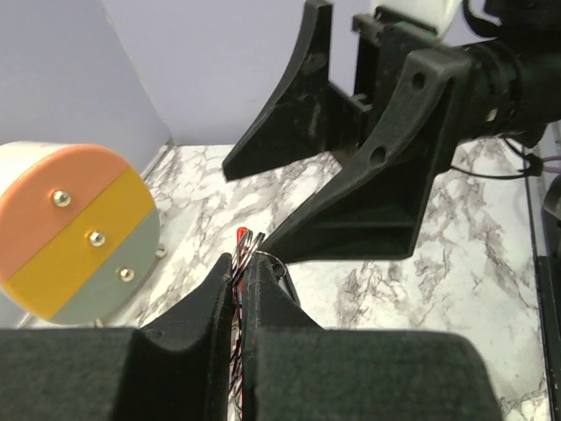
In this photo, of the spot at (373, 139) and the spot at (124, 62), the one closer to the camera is the spot at (373, 139).
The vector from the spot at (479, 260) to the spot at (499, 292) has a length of 5 cm.
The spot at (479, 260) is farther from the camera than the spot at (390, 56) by 30 cm.
